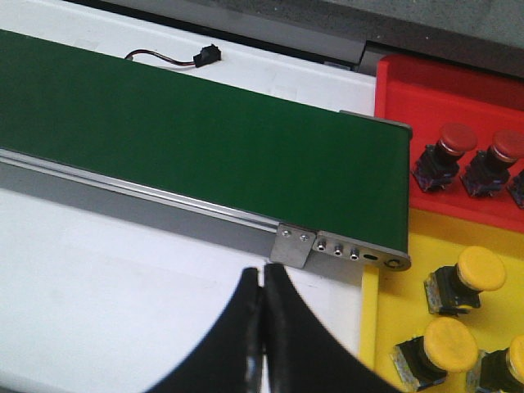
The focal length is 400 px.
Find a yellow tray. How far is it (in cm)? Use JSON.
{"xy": [395, 314], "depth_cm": 37.6}
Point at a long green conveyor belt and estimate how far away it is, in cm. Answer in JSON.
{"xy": [226, 151], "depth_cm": 38.2}
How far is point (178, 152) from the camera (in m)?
0.38
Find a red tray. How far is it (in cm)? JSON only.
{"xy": [421, 93], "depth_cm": 56.1}
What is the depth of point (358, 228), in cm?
34.6
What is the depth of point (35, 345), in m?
0.33
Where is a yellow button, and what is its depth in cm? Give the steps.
Pixel: (450, 345)
Edges: (424, 344), (476, 344)
Size in pixels = 476 - 424 = 52 px
Real size: about 3.7 cm
Distance from the camera = focal length * real size / size in pixels = 400 * 3.7 / 52 = 28.5 cm
